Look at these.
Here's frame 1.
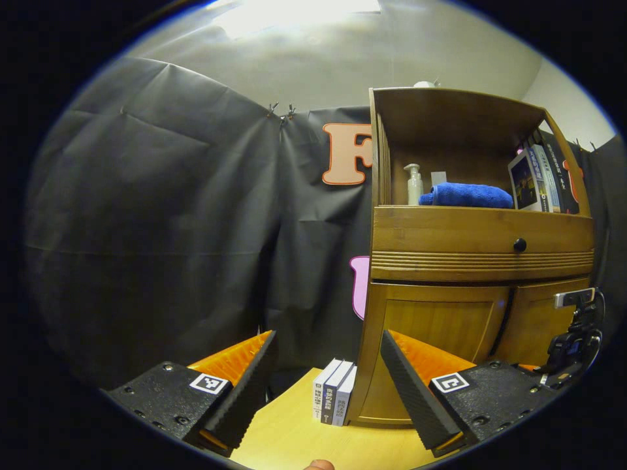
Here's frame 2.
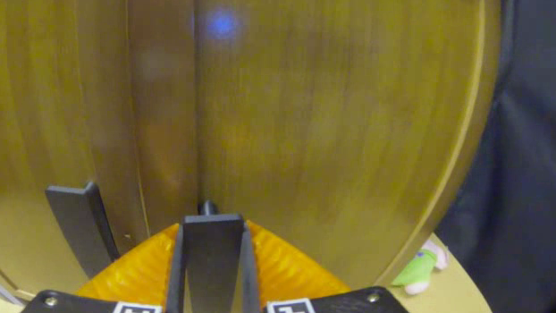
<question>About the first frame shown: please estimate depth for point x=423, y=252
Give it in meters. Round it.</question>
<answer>0.32</answer>
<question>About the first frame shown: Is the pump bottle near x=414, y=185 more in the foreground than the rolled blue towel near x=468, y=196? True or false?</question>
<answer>false</answer>
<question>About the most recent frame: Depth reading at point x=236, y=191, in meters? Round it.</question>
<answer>0.17</answer>
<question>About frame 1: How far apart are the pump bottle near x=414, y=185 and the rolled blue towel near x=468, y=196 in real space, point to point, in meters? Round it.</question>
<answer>0.25</answer>
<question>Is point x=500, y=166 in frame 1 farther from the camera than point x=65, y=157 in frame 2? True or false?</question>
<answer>true</answer>
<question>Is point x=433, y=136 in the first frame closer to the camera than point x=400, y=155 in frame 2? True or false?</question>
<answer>false</answer>
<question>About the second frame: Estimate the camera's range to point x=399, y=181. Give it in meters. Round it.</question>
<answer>0.21</answer>
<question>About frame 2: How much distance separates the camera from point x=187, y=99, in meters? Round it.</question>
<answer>0.13</answer>
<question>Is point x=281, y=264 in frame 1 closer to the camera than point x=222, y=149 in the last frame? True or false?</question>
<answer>false</answer>
